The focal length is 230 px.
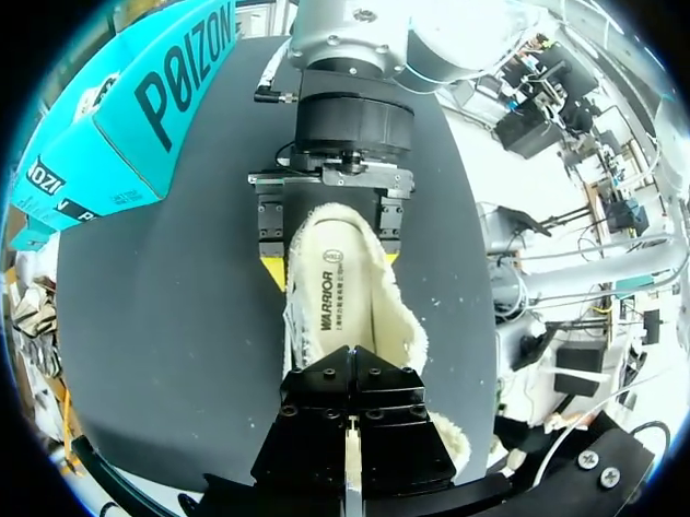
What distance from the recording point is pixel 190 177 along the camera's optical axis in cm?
21.0

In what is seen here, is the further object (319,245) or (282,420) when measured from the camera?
(319,245)

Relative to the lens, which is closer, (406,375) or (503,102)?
(406,375)

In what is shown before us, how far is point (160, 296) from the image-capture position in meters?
0.179

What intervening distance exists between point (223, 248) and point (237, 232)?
2.2 cm

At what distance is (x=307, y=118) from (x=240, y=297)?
0.169m

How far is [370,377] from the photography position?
0.080 m

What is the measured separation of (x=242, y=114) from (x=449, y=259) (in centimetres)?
33.2

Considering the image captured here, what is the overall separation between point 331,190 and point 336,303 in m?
0.124

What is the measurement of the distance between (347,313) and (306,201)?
12.2cm

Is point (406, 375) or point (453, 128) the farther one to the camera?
point (453, 128)

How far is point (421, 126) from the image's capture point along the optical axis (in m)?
0.314

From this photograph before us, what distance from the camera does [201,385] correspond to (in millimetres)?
172

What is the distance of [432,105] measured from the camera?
34.2 centimetres

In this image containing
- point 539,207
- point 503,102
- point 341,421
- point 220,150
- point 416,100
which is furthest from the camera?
point 539,207

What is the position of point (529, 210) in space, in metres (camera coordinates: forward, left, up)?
(1.545, -1.641, 0.450)

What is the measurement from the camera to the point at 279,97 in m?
0.147

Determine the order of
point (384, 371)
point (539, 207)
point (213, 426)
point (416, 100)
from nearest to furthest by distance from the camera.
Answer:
point (384, 371) < point (213, 426) < point (416, 100) < point (539, 207)

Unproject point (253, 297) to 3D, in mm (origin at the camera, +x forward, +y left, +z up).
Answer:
(206, 87, -37)

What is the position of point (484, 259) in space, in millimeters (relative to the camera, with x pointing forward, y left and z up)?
(290, -201, 0)

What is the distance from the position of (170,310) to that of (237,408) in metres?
0.119

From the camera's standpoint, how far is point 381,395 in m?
0.070

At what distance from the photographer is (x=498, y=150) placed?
1.576m
